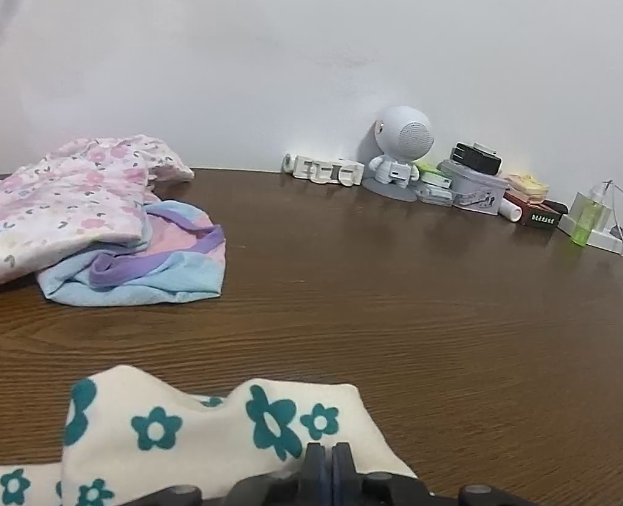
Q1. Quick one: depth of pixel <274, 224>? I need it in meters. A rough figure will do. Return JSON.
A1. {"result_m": 0.44}

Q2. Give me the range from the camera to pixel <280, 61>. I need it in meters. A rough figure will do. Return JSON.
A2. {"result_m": 0.57}

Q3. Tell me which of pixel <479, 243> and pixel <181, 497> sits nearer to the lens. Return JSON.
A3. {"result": "pixel <181, 497>"}

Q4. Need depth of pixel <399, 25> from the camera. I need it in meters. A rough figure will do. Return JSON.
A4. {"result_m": 0.60}

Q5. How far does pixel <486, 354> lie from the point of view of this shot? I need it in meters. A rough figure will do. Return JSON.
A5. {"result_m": 0.31}

